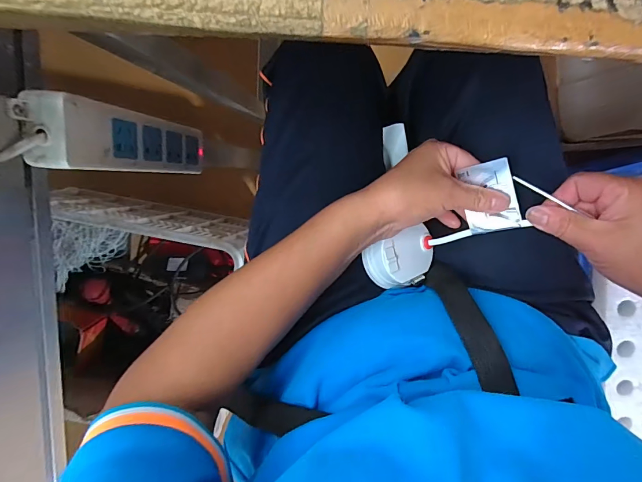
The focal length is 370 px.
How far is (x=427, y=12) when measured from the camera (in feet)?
0.562

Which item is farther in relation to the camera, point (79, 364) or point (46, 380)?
point (79, 364)

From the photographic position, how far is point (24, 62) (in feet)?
1.138

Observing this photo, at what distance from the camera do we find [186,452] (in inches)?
8.51

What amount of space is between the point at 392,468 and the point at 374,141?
0.294m

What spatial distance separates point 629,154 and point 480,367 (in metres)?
0.818

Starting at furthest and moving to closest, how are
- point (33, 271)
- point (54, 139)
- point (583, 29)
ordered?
point (33, 271) → point (54, 139) → point (583, 29)

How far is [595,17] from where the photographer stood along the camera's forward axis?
0.531 feet

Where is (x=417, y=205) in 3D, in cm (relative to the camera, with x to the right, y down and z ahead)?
(7.2, -2.6, 26.8)

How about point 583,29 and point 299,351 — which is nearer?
point 583,29

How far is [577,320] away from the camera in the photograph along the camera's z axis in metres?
0.313

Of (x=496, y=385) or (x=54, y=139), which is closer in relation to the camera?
(x=496, y=385)

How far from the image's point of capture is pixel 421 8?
171mm

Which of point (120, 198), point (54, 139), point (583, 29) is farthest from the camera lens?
point (120, 198)

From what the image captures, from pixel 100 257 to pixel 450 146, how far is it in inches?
30.95

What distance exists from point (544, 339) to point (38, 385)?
0.449m

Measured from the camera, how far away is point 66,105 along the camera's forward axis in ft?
0.983

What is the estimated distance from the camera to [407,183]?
26.6 cm

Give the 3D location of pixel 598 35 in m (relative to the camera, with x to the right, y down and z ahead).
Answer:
(0.132, -0.097, 0.163)

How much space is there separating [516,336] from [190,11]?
0.289 meters

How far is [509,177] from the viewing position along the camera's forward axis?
10.73 inches

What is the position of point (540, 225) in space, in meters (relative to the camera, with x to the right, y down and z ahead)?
(0.164, -0.011, 0.261)

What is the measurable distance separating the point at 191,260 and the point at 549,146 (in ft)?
2.315
